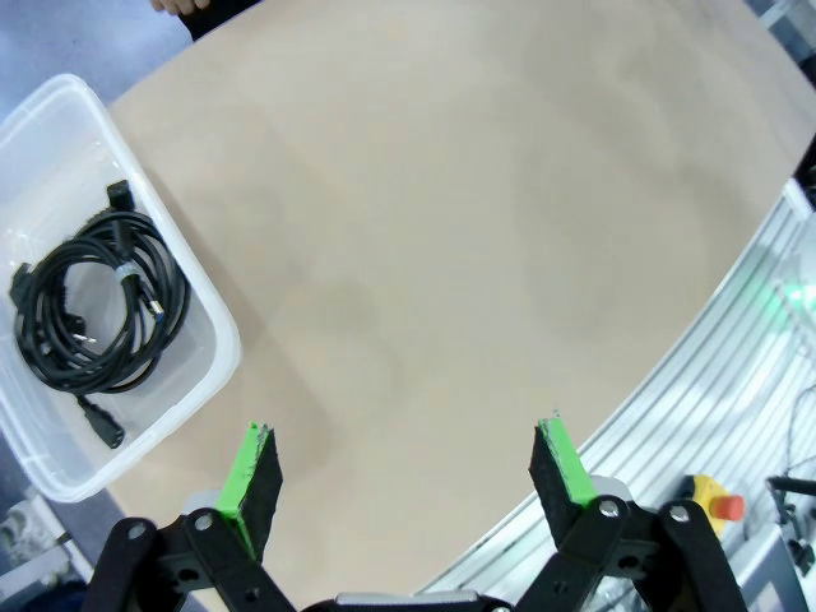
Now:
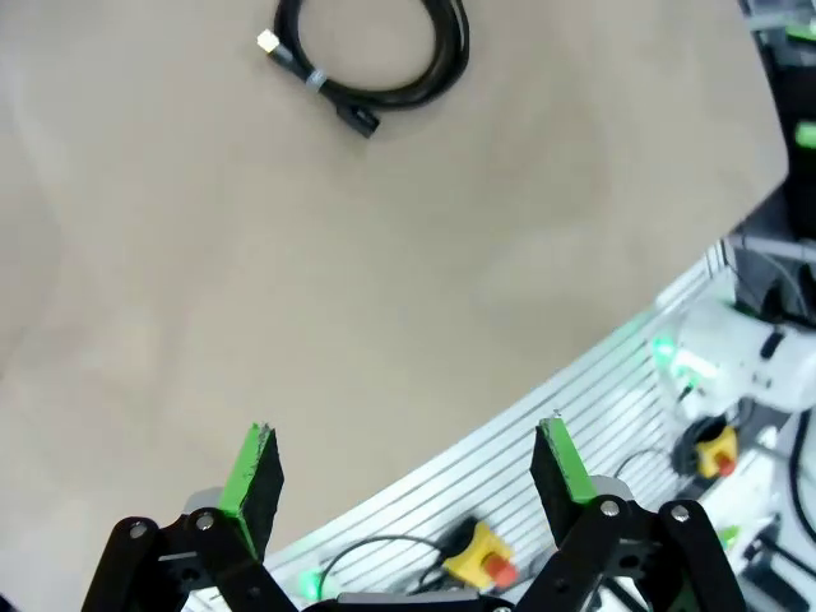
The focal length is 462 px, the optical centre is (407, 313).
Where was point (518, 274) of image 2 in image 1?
[673, 198]
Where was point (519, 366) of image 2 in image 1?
[698, 269]
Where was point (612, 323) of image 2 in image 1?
[748, 231]
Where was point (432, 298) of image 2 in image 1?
[623, 219]
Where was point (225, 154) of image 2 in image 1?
[454, 133]
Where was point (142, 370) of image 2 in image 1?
[413, 299]
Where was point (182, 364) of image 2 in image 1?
[450, 288]
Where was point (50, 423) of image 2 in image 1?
[315, 368]
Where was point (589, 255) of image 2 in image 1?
[713, 181]
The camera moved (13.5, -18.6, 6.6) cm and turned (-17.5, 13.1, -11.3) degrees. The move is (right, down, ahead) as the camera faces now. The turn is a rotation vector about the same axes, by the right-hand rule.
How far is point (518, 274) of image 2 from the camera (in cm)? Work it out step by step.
Match in image 1: (673, 198)
Lens distortion: too large to triangulate
Depth ~ 39.8 cm
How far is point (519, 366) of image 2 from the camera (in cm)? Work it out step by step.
Match in image 1: (698, 269)
Lens distortion: too large to triangulate
Depth ~ 41.9 cm
